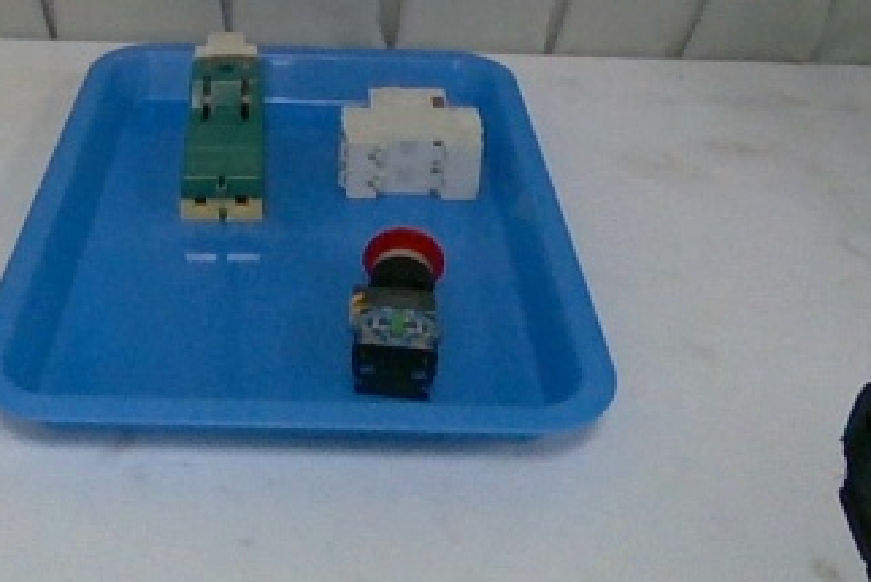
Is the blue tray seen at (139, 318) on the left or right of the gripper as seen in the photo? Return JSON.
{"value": "left"}

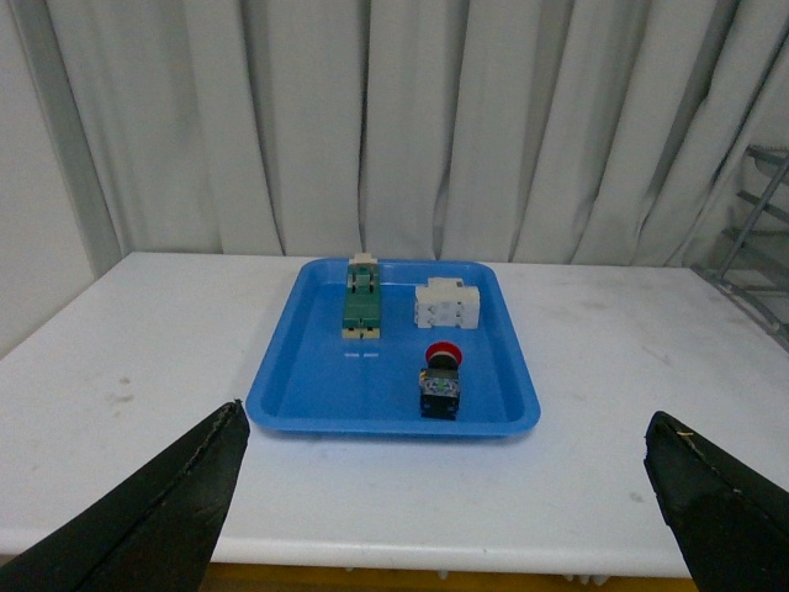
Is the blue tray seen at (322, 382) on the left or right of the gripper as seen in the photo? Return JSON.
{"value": "left"}

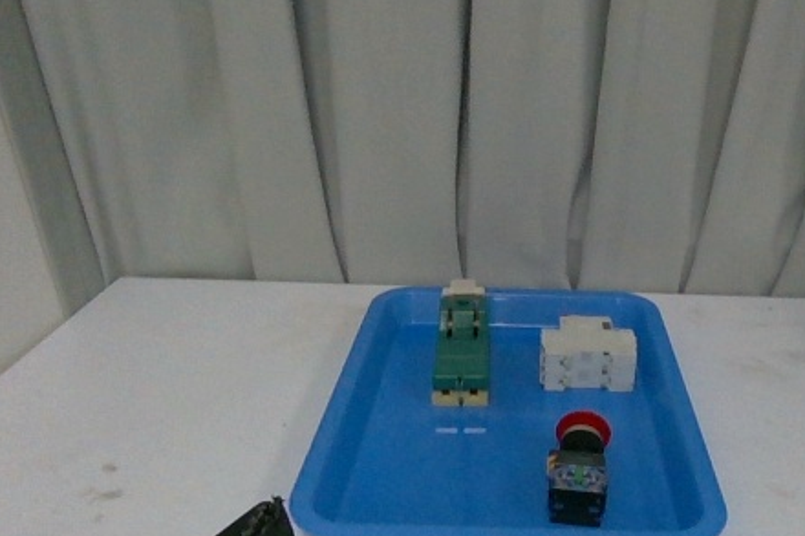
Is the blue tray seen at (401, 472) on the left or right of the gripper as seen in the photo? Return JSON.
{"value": "left"}

